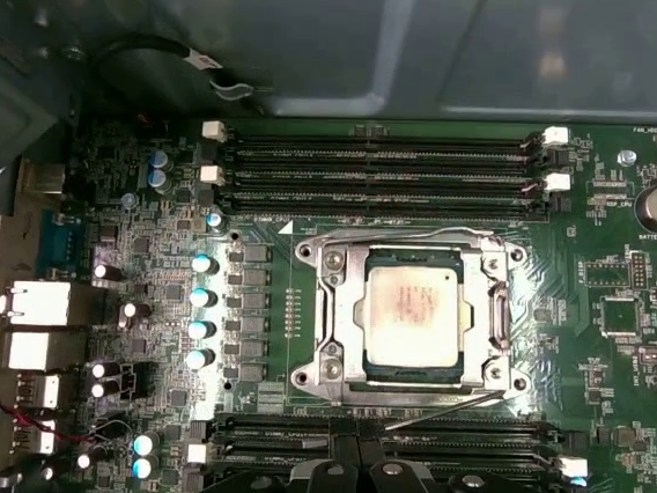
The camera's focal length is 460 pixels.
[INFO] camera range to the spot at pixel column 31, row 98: 15.4 centimetres
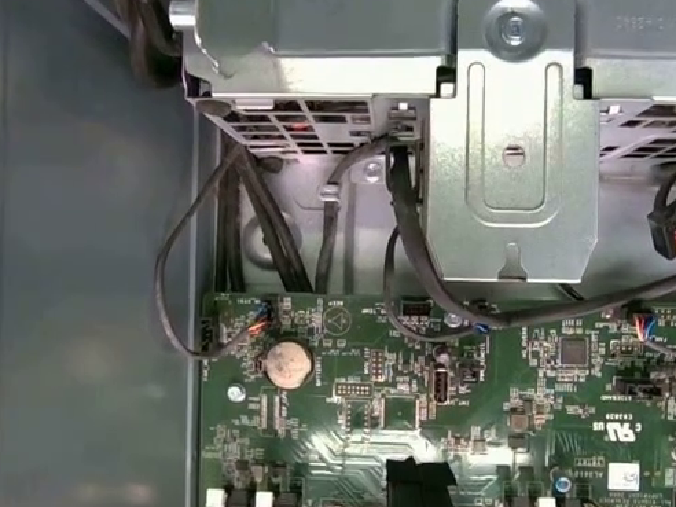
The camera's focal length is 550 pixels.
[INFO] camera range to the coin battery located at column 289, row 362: 23.3 centimetres
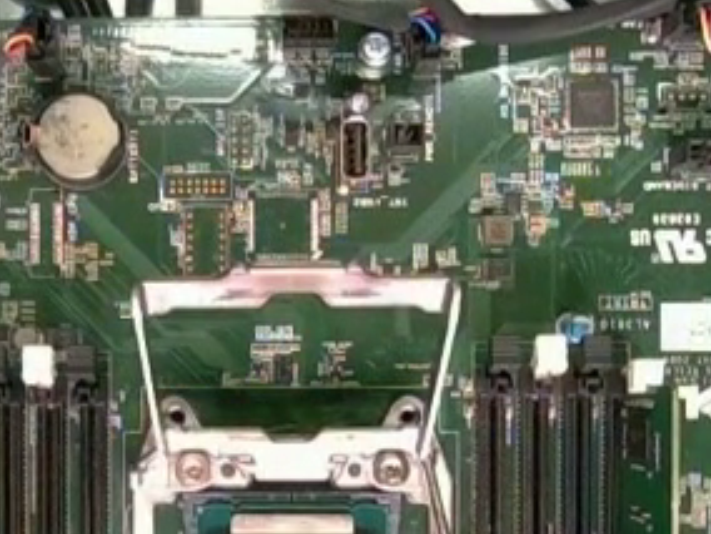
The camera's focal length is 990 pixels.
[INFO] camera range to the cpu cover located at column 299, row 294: 23.6 centimetres
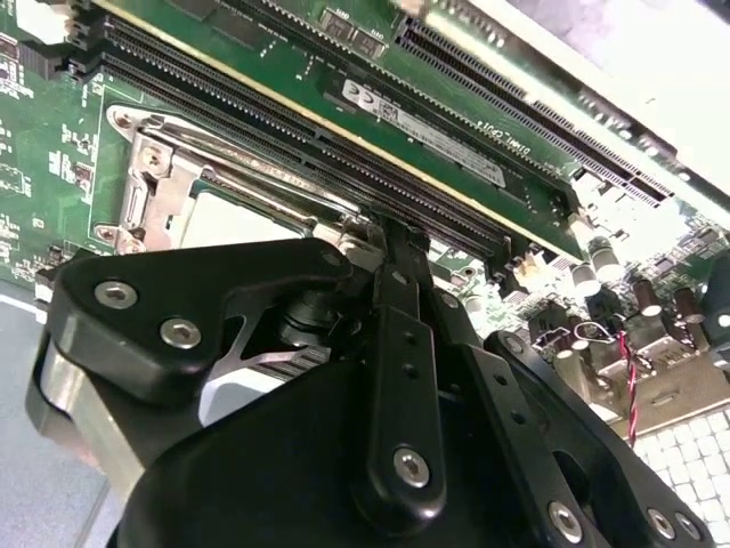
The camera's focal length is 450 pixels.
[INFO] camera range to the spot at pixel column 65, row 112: 13.8 centimetres
